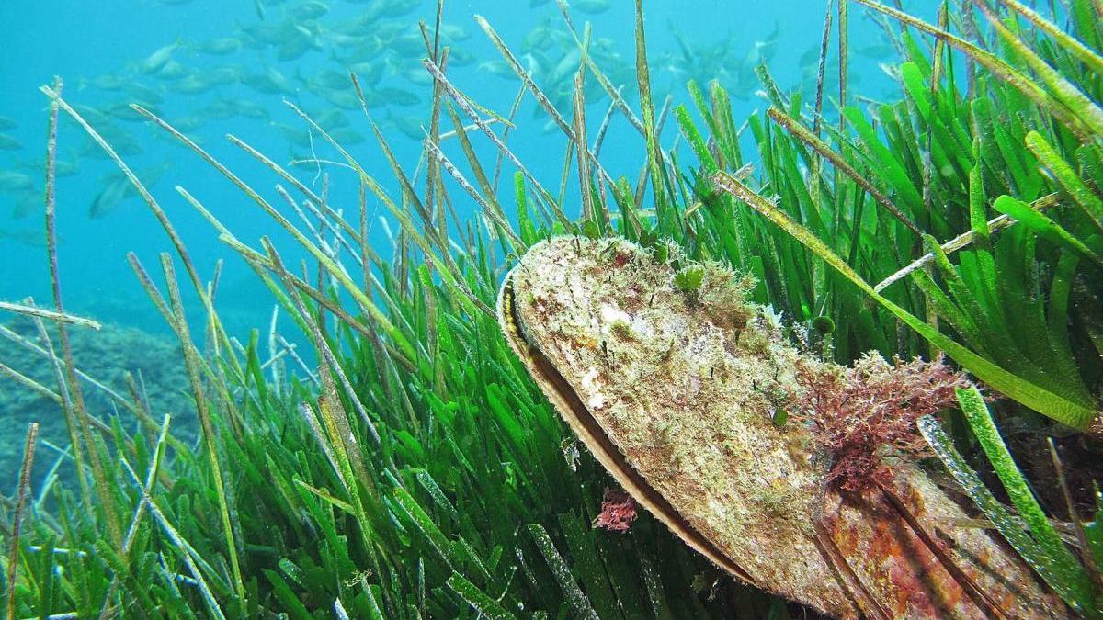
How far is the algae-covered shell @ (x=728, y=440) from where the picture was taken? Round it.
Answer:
That's 18 in.
